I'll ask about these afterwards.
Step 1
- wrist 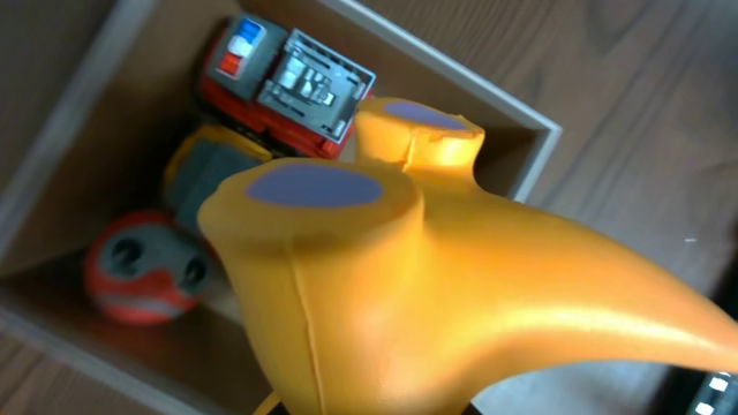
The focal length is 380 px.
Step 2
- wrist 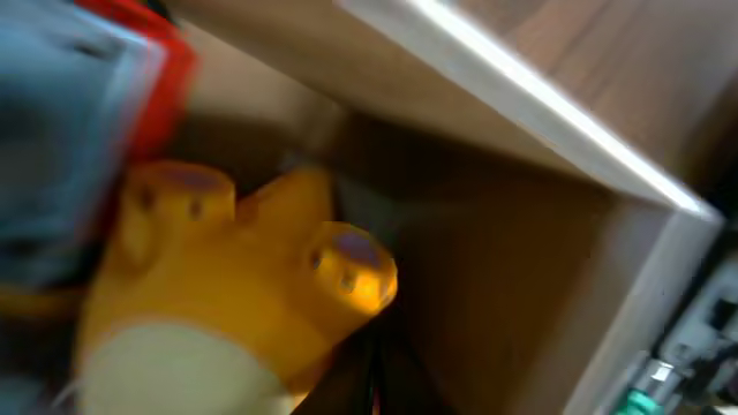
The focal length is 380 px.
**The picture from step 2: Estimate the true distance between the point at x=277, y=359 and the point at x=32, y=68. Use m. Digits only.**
0.08

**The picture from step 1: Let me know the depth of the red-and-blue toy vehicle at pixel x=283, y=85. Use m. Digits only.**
0.18

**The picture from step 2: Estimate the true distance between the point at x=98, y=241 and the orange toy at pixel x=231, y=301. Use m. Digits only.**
0.05

